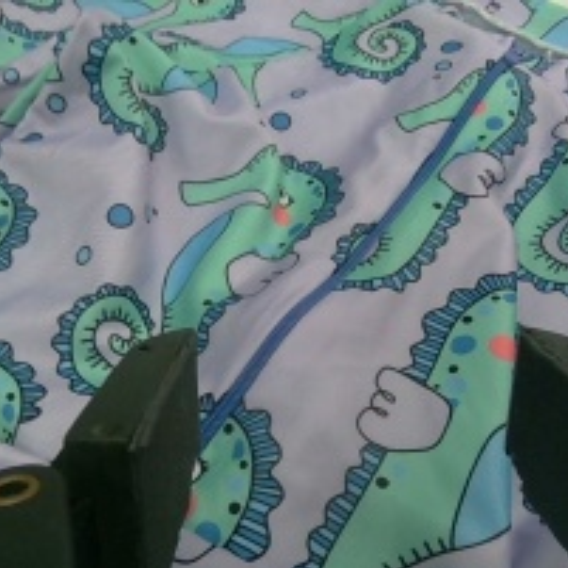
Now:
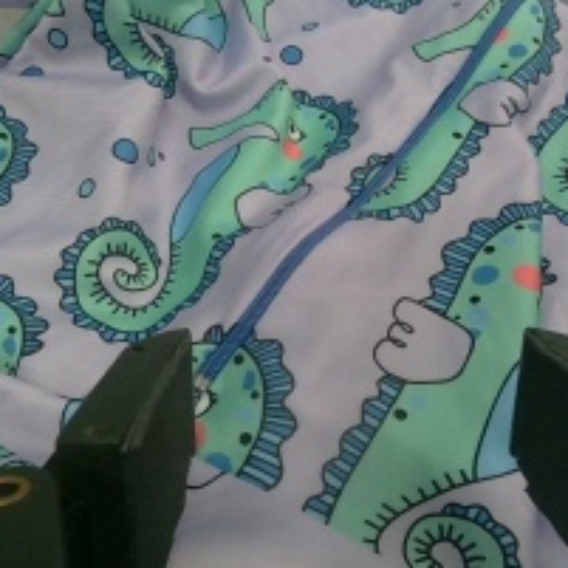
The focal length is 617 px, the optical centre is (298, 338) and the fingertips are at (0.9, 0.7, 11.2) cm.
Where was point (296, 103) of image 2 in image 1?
[285, 168]
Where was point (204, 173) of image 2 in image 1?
[197, 238]
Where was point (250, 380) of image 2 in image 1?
[239, 450]
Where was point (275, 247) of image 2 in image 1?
[265, 316]
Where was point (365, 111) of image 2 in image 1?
[351, 180]
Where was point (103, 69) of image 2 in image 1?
[97, 129]
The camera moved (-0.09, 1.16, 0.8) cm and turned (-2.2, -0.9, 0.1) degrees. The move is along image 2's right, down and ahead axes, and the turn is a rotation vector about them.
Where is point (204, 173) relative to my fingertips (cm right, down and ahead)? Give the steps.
In image 1: (197, 238)
Lens distortion: small
Corrected for the turn = (197, 238) rotated by (2.2, 0.9, -0.1) degrees = (206, 214)
Shift in y = 214 - 173 = 41 px
Pixels from centre = 214 - 338 = -124 px
Depth = (focal length * move down - pixels from centre * move ahead) / shift = (617 * 1.16 - (-124) * 0.8) / 41 = (715.72 - (-99.2)) / 41 = 814.92 / 41 = 19.9 cm
Right of the camera = (x - centre x) * depth / focal length = (204 - 298) * 19.9 / 617 = -3.0 cm
Down from the camera = (y - centre y) * depth / focal length = (173 - 338) * 19.9 / 617 = -5.3 cm
From the fingertips = (right, down, depth) - fingertips = (-3.0, -5.3, 19.9) - (0.9, 0.7, 11.2) = (-3.9, -6.0, 8.7) cm
Would closing now pinch that exact spot? no
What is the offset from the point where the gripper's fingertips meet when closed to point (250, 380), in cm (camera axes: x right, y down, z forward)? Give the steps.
In image 1: (239, 450)
Lens distortion: small
Corrected for the turn = (239, 450) rotated by (2.2, 0.9, -0.1) degrees = (249, 426)
Shift in y = 426 - 380 = 46 px
Pixels from centre = 426 - 338 = 88 px
Depth = (focal length * move down - pixels from centre * move ahead) / shift = (617 * 1.16 - 88 * 0.8) / 46 = (715.72 - 70.4) / 46 = 645.32 / 46 = 14.0 cm
Right of the camera = (x - centre x) * depth / focal length = (250 - 298) * 14.0 / 617 = -1.1 cm
Down from the camera = (y - centre y) * depth / focal length = (380 - 338) * 14.0 / 617 = 1.0 cm
From the fingertips = (right, down, depth) - fingertips = (-1.1, 1.0, 14.0) - (0.9, 0.7, 11.2) = (-2.0, 0.3, 2.8) cm
Would closing now pinch that exact spot? no
